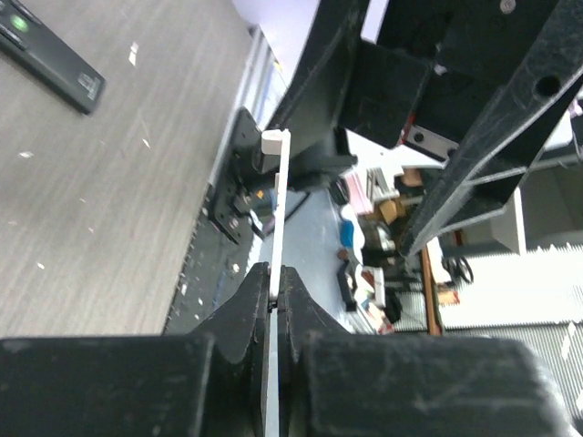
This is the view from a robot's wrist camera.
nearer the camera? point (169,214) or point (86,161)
point (86,161)
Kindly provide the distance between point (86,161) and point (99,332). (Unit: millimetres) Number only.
134
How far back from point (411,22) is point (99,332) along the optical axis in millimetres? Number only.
95
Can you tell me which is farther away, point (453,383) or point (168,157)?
point (168,157)
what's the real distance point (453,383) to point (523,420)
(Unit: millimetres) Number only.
5
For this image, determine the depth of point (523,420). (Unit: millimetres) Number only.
31
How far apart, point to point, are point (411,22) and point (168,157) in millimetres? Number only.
279
